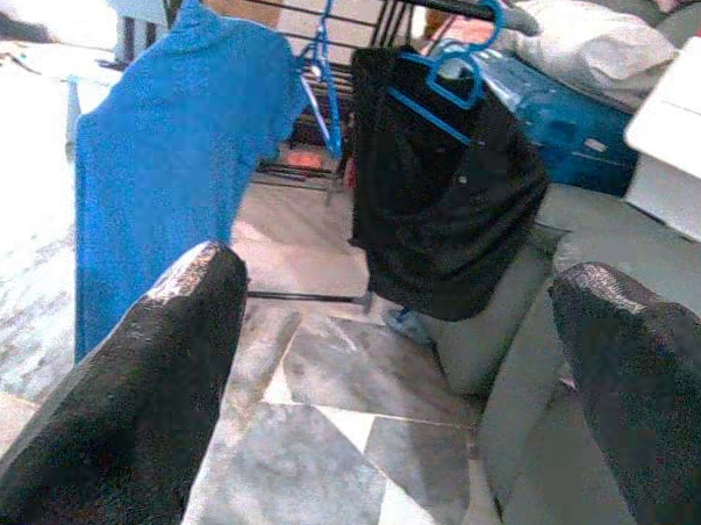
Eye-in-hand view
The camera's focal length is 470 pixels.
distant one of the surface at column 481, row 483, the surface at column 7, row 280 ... the surface at column 7, row 280
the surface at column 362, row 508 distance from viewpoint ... 33.6 inches
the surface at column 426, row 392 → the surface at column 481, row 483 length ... 8.9 inches
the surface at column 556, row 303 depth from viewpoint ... 4.1 inches
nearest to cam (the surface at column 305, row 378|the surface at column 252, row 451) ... the surface at column 252, row 451
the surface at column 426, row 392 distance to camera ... 43.0 inches
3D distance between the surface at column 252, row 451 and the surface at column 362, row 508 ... 8.9 inches
